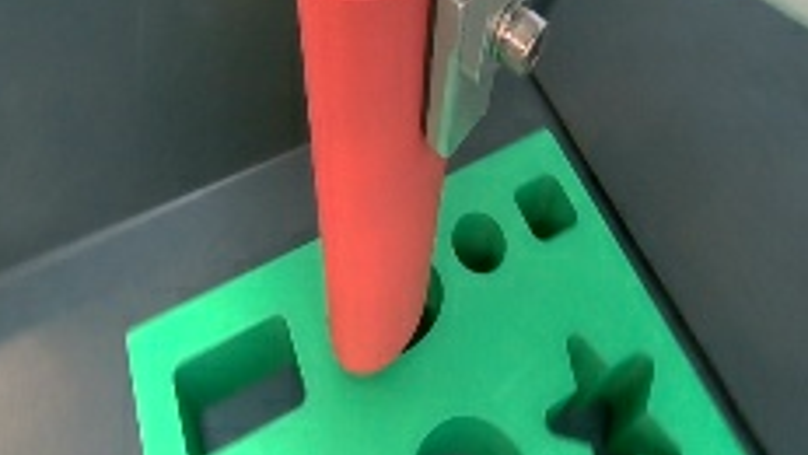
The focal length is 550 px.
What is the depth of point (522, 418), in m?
0.234
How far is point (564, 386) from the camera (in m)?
0.240
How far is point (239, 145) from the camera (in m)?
0.338
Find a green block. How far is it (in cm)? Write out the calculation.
Location: (543, 362)
Edges: (134, 378), (697, 378)
Size in pixels = 697 - 134 = 563 px
Physical size ≈ 25.0 cm
Depth = focal length · physical size / size in pixels = 550 · 25.0 / 563 = 24.4 cm
